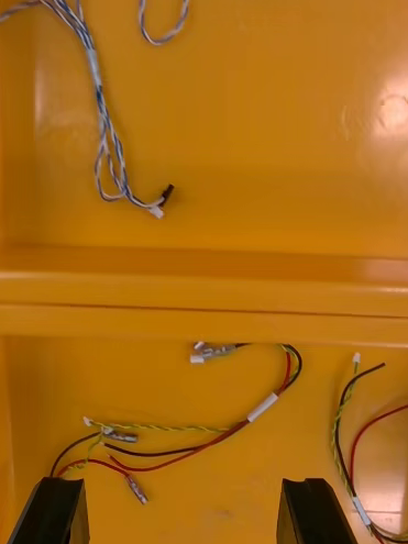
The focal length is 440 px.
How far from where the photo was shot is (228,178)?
255 mm

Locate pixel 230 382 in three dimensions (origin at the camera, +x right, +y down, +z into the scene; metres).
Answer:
(0.017, 0.071, 0.277)

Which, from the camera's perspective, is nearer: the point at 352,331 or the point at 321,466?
the point at 352,331

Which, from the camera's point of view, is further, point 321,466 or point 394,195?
point 321,466

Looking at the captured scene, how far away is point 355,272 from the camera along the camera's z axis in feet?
0.77

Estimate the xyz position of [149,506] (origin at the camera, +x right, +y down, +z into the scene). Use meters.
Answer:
(-0.038, 0.160, 0.290)

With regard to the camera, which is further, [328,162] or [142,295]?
[328,162]

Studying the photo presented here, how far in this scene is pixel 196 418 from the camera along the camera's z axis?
28.0 cm

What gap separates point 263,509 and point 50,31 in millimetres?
326

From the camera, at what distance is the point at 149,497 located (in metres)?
0.29

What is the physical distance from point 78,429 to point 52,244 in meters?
0.12

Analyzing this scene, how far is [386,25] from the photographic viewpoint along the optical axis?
244 mm

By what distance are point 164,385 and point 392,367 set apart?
14.6cm

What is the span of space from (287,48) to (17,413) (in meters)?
0.28

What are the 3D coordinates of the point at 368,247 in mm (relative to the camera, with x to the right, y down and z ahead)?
(99, -14, 266)

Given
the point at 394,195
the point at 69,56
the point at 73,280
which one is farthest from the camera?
the point at 394,195

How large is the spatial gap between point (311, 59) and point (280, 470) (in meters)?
0.26

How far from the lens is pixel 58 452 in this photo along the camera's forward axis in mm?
281

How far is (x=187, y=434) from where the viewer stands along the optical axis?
28.2 cm

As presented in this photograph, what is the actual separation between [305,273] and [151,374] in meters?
0.12

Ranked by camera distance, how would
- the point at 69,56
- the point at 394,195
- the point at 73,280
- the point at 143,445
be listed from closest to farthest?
the point at 73,280
the point at 69,56
the point at 394,195
the point at 143,445

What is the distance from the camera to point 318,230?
0.26m

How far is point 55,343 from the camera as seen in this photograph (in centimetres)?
26.9
